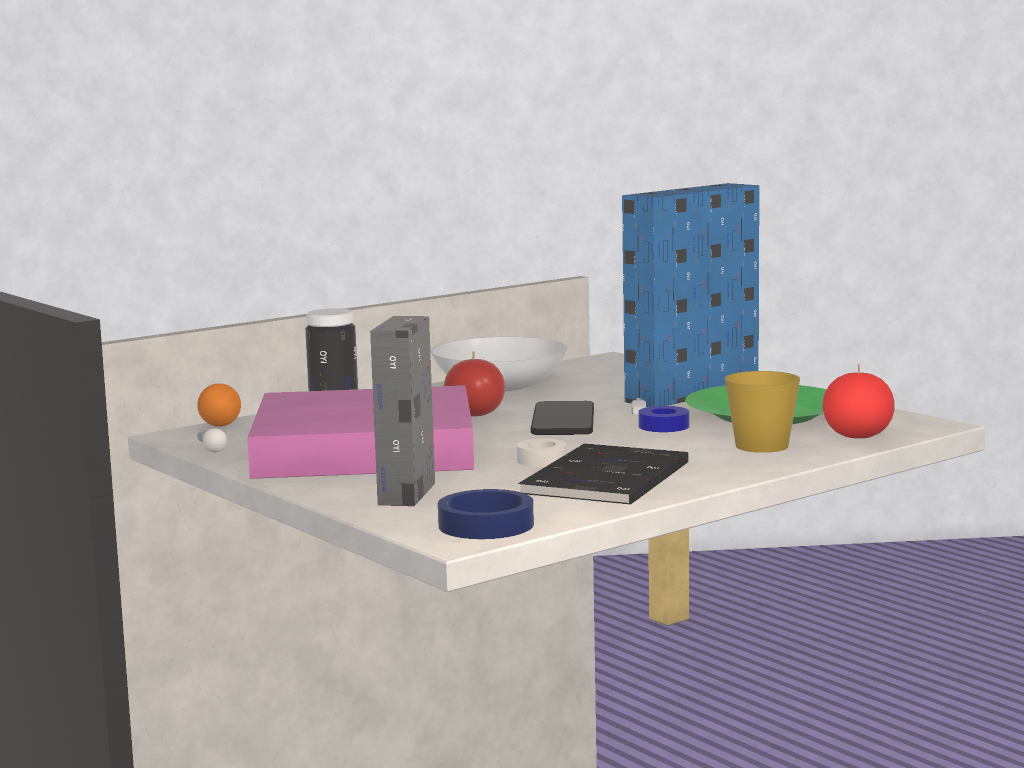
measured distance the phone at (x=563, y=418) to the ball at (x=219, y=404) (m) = 0.4
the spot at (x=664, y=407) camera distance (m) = 2.1
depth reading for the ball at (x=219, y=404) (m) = 2.1
